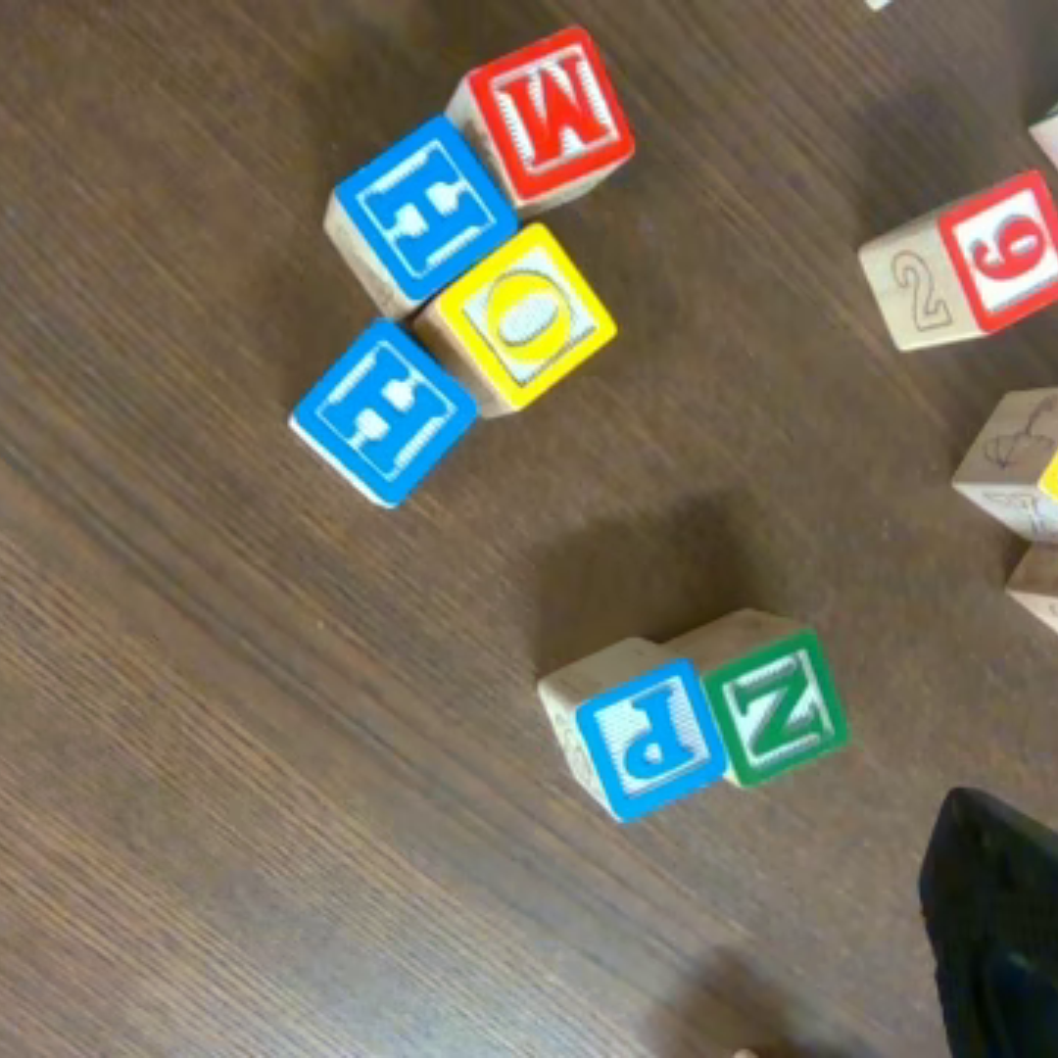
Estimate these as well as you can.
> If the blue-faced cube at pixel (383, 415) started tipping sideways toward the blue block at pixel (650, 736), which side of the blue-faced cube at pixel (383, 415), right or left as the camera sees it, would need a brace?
Right.
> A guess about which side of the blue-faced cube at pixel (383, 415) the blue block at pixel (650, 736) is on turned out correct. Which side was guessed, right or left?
Right.
